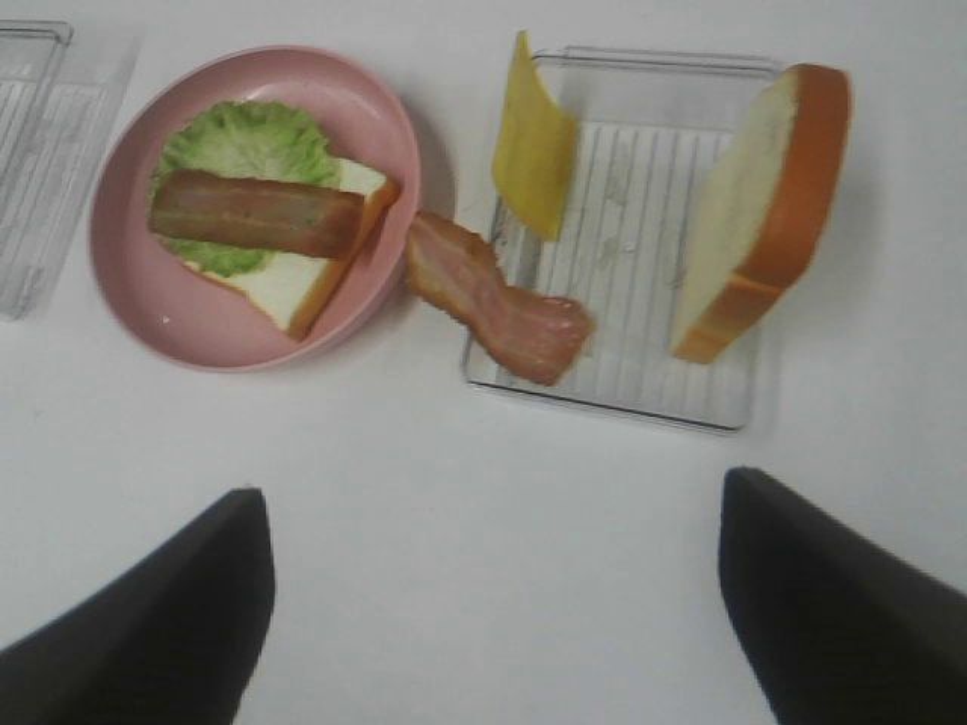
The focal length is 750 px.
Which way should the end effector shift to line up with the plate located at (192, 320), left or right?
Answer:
Confirmed: left.
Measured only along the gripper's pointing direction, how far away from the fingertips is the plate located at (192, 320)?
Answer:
Approx. 12.5 in.
